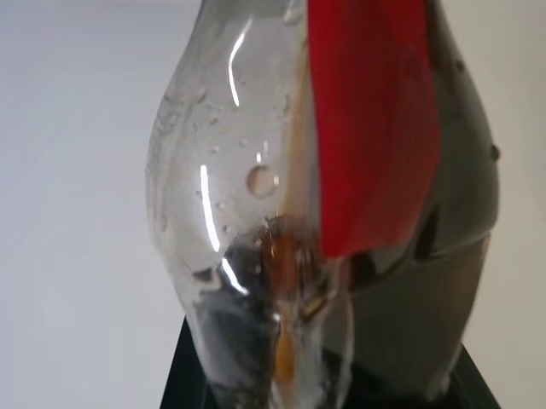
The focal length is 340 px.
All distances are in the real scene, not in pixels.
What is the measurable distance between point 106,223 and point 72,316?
91 mm

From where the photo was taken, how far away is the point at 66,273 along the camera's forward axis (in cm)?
30.8

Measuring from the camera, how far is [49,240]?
12.17 inches

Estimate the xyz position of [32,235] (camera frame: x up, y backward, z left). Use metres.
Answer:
(-0.027, -0.309, 0.222)

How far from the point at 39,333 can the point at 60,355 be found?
0.028 m

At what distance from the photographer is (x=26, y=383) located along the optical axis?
0.305m

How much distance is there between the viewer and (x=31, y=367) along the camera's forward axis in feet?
1.003

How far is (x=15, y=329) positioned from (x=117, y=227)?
5.18 inches

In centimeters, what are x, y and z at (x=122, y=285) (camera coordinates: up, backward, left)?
(-7.3, -30.8, 13.7)

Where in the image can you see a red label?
(371, 128)

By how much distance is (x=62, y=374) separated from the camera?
0.306m

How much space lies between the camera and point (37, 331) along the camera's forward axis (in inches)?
12.08

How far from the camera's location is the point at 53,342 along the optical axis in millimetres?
307

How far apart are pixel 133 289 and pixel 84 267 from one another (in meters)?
0.050

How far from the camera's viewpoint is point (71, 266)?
1.012 feet
